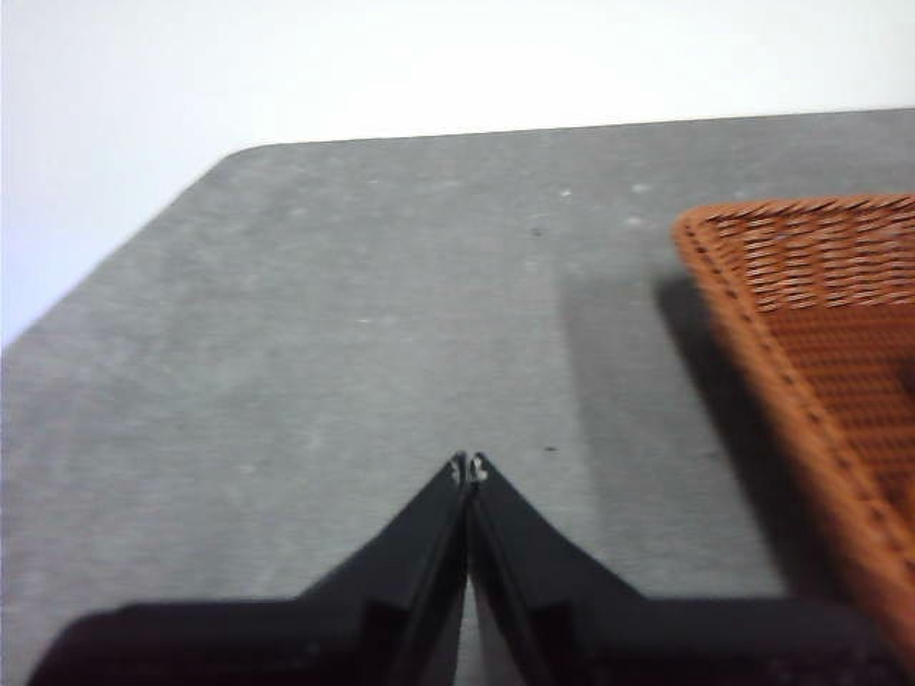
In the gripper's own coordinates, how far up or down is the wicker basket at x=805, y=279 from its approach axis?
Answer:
down: 2.4 centimetres
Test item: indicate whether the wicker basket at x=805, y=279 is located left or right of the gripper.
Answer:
right
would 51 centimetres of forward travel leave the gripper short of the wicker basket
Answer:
no
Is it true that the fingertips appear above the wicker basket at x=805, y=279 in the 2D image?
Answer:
no
